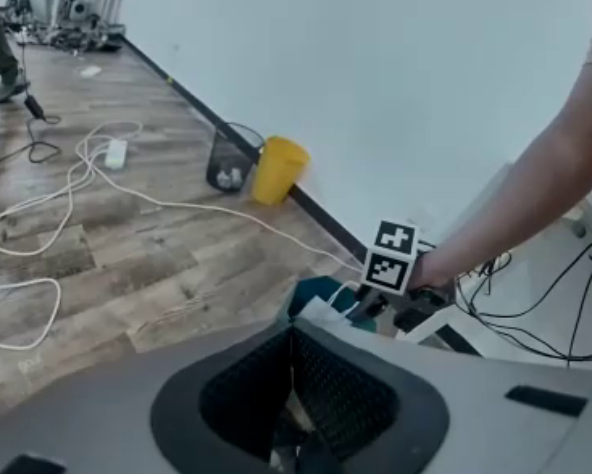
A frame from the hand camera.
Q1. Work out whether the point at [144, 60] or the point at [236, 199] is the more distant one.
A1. point at [144, 60]

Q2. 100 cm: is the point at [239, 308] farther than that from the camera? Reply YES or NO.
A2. NO

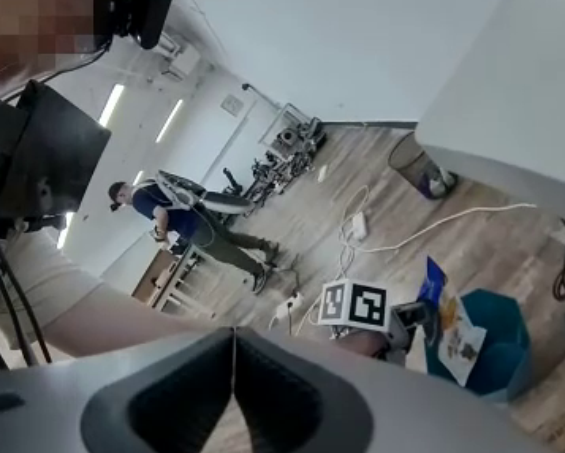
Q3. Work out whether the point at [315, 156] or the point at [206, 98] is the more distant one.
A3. point at [206, 98]

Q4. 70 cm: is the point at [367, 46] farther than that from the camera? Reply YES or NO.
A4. YES

